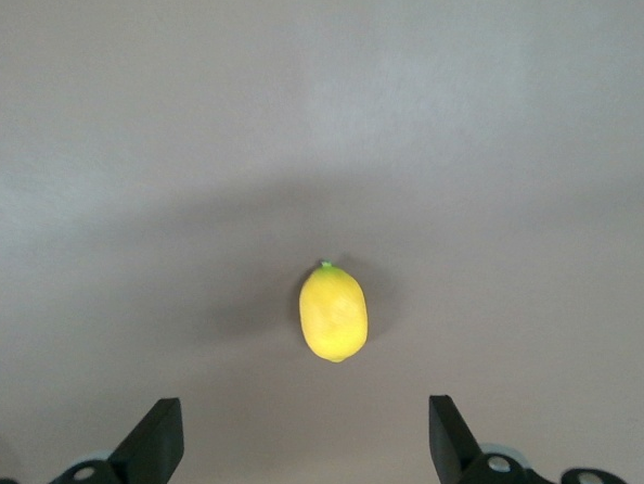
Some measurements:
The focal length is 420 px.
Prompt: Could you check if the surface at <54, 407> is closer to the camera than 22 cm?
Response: Nope

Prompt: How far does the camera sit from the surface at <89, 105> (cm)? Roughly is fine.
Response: Roughly 38 cm.

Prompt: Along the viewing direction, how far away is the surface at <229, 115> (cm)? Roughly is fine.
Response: The depth is 38 cm.

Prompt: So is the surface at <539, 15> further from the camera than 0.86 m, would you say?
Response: Nope

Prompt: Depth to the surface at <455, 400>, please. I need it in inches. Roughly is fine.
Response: About 17 in.

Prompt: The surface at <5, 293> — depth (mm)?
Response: The surface at <5, 293> sits about 423 mm away.

